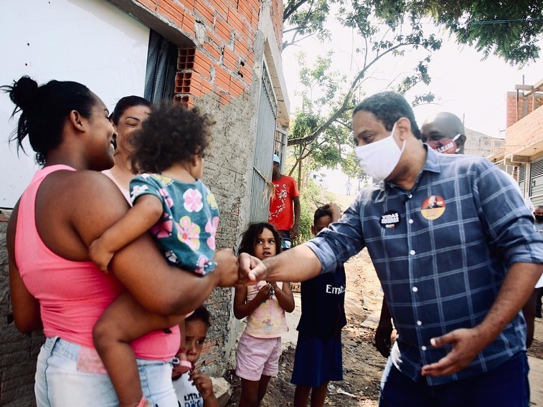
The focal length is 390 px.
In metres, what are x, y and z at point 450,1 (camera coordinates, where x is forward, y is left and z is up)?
(9.32, -4.22, 4.78)

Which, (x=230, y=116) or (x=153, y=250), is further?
(x=230, y=116)

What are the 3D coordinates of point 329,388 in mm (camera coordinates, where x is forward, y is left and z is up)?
(4111, -609, -1951)

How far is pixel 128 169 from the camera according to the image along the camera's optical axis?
6.86ft

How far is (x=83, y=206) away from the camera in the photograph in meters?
1.19

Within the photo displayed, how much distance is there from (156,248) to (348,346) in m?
4.86

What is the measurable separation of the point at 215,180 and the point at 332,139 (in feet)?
35.8

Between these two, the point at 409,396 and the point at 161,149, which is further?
the point at 409,396

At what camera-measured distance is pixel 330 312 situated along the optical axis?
3.16m

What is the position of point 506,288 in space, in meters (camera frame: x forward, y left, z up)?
(1.55, -0.92, -0.33)

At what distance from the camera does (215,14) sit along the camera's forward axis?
128 inches

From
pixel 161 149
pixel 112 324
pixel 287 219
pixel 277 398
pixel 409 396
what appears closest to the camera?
pixel 112 324

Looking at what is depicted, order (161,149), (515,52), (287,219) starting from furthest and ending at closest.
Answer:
(515,52)
(287,219)
(161,149)

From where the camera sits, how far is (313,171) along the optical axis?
16223 millimetres

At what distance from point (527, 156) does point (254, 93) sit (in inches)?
564

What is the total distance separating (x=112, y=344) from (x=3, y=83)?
1583 mm

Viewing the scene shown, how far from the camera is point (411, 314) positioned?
6.00 feet

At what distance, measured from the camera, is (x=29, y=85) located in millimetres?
1511

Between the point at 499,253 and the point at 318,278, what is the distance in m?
1.65

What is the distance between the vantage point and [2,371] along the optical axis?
6.47ft

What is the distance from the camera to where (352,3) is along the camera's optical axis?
11.0 metres

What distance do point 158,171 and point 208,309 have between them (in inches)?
86.6

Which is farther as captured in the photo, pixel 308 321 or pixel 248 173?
pixel 248 173
